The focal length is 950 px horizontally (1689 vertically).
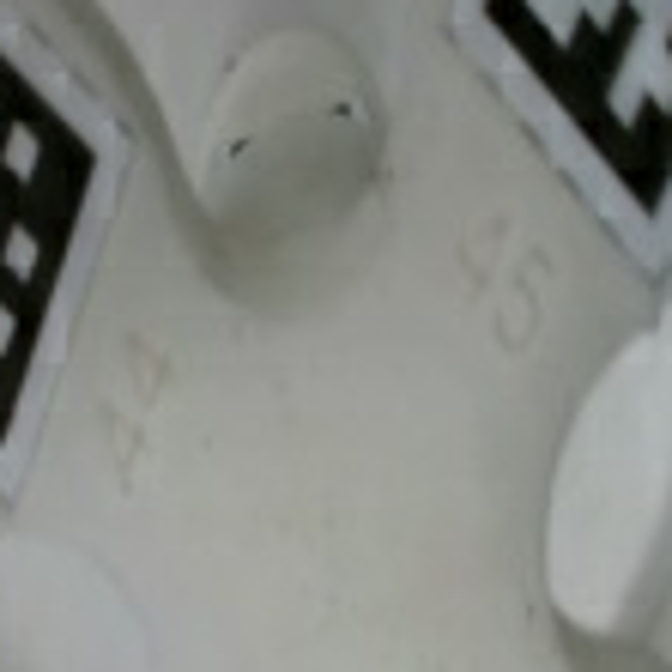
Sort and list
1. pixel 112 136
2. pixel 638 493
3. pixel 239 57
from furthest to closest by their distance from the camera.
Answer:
1. pixel 638 493
2. pixel 239 57
3. pixel 112 136

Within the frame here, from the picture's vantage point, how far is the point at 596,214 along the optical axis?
9.2cm

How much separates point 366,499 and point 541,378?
18 mm

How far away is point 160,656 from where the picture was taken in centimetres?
9.6

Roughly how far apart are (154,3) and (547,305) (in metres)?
0.12

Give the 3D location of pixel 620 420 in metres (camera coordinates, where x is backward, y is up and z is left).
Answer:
(-0.212, -0.010, -0.060)

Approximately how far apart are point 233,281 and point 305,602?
0.064 ft

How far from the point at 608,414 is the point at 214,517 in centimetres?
13.6

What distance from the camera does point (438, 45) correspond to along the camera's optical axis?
0.293 feet

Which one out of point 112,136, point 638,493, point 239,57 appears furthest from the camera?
point 638,493

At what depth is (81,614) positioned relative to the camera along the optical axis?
0.21m

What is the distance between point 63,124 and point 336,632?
39 mm

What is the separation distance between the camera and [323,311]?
9.2 cm

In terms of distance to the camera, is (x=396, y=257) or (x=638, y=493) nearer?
(x=396, y=257)

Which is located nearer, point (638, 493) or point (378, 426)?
point (378, 426)

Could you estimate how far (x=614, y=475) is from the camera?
0.702 feet

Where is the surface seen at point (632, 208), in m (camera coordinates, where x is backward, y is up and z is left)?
(-0.093, 0.007, -0.027)

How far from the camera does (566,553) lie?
0.708ft

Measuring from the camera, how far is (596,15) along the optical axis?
0.09m

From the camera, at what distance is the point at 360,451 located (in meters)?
0.09

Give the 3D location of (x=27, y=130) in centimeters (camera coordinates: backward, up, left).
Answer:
(-8.9, 1.1, 2.9)
